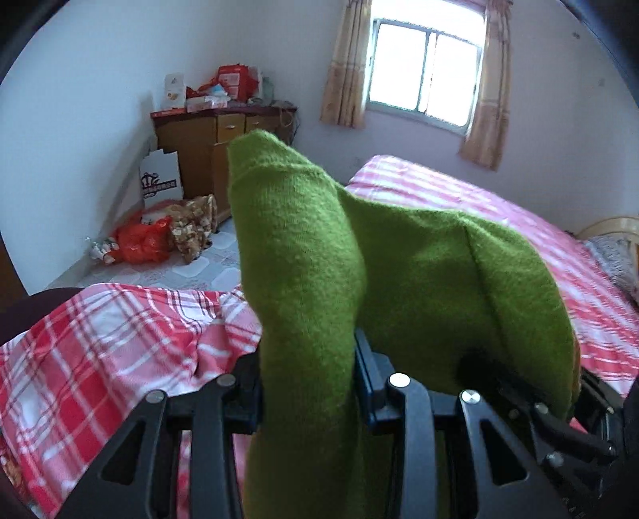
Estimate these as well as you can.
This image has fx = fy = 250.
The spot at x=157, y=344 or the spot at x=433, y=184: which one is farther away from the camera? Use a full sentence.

Ranking the spot at x=157, y=344 and the spot at x=433, y=184 by depth, the farther comes out as the spot at x=433, y=184.

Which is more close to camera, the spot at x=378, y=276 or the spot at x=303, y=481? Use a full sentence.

In this photo, of the spot at x=378, y=276 and the spot at x=303, y=481, the one closer to the camera is the spot at x=303, y=481.

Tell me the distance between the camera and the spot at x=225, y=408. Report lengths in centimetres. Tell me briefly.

The spot at x=225, y=408 is at a depth of 6.4 cm.

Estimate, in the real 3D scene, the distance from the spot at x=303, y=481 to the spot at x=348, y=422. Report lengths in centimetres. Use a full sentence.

The straight-line distance between the spot at x=303, y=481 and the spot at x=348, y=422 is 2.8 cm.

